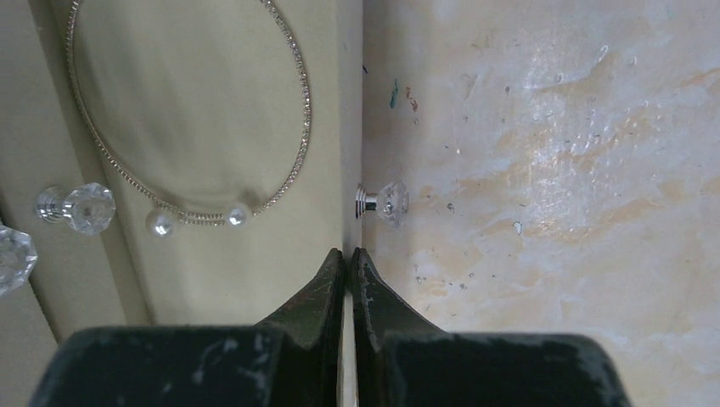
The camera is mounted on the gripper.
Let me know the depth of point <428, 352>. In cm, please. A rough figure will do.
3 cm
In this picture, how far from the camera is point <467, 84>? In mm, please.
139 mm
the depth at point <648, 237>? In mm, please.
151 mm
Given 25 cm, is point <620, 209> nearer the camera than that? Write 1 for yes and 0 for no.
1
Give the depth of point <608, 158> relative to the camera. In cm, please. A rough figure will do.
14 cm
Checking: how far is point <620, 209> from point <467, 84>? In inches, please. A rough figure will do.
3 in
